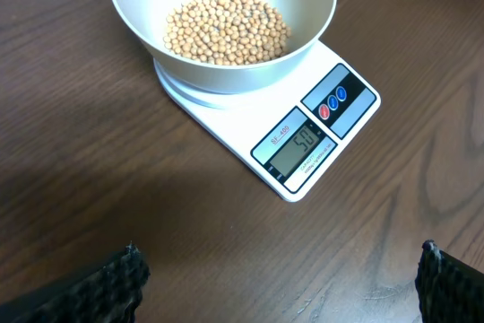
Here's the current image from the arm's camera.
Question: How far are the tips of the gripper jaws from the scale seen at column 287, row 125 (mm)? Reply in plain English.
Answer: The distance from the fingertips to the scale seen at column 287, row 125 is 190 millimeters.

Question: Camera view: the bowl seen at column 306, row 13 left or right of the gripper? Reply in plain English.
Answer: To grasp the bowl seen at column 306, row 13, the jaws have to slide right.

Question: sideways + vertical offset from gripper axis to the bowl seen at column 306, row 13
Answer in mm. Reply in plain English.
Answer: To center the bowl seen at column 306, row 13 on the tool axis, the gripper moves 20 millimeters to the right and 76 millimeters up.

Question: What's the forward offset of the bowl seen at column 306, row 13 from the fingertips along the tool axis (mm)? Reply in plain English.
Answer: Counting only the direction the gripper points, the bowl seen at column 306, row 13 is ahead of the jaw tips by 218 millimeters.

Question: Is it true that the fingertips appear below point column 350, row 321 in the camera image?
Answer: No.

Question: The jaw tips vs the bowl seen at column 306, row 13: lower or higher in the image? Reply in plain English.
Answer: The jaw tips are lower in the image.

